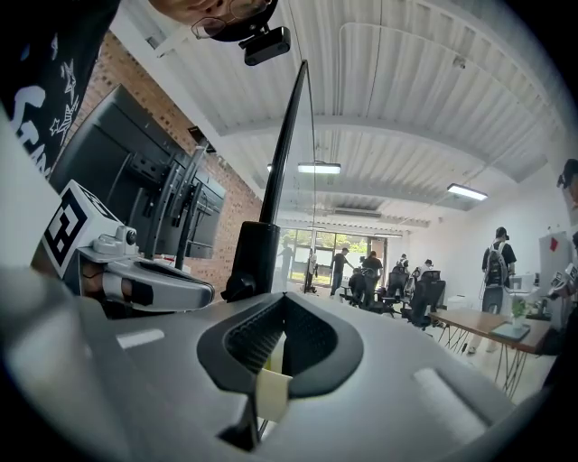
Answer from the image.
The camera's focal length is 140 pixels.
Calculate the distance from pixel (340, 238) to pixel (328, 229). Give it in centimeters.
56.1cm
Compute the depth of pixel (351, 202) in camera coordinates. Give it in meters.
3.238m
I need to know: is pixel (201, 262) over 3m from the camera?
no
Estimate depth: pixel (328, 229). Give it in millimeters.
4641mm
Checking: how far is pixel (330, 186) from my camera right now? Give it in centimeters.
266.3cm
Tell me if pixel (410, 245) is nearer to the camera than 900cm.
yes
